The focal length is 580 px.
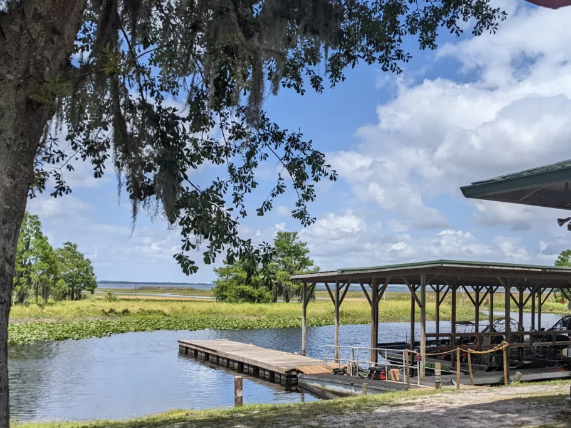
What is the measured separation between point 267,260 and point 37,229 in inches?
1688

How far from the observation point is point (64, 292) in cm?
5942

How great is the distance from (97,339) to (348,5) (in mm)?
25534

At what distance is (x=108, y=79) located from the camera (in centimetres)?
578

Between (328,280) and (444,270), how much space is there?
5565 mm

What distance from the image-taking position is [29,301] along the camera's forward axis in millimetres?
46778

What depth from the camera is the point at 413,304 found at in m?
20.2

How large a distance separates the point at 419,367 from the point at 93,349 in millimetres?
17042

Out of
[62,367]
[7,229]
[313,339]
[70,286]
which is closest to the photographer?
[7,229]

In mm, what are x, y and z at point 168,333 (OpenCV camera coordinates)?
(-6950, 7098, 34437)

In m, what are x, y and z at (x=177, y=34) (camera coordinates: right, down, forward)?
(-1.12, -1.85, 5.95)

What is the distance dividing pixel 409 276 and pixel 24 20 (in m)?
12.6

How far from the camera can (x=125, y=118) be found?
6.04 metres

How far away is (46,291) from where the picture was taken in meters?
49.7

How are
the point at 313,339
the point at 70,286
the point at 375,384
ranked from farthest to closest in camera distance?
the point at 70,286, the point at 313,339, the point at 375,384

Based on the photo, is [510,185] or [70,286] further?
[70,286]

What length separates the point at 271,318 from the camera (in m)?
42.8

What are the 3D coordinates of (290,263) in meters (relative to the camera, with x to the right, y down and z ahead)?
(0.46, 4.54, 53.04)

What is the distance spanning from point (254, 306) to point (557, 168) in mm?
41083

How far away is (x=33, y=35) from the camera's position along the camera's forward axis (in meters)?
4.96

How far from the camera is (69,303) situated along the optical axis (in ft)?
158

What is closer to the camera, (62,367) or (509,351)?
(509,351)

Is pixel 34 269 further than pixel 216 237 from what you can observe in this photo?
Yes
